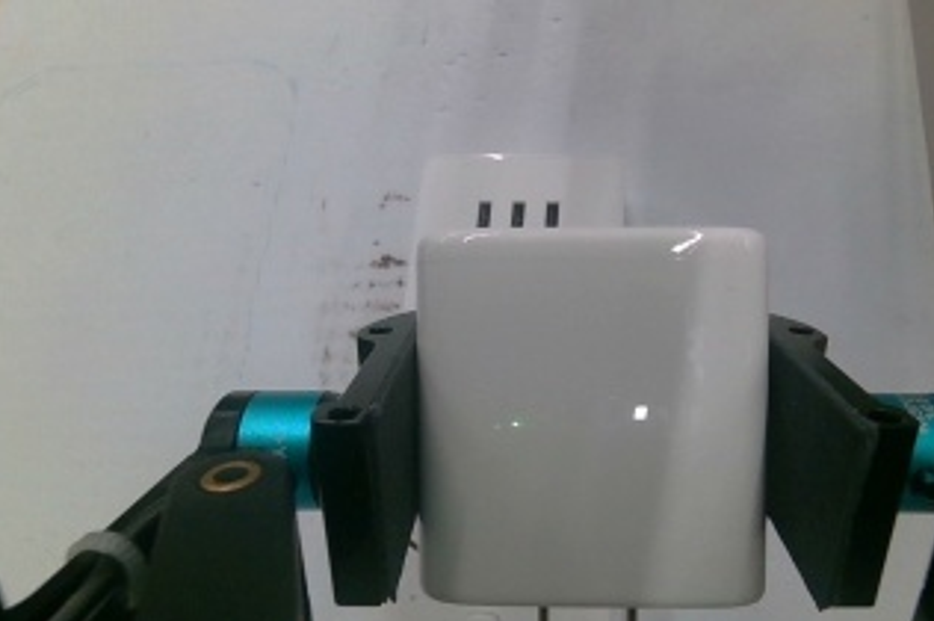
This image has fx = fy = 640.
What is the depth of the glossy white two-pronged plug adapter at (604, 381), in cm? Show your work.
Real span ≈ 4.7 cm
Edge pixels: (421, 381), (764, 381)
Span in the image = 764 - 421 = 343 px
Depth = focal length · real span / span in the image = 640 · 4.7 / 343 = 8.8 cm
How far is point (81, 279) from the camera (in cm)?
31.0
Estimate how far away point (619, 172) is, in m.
0.26
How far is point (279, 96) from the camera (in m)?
0.33
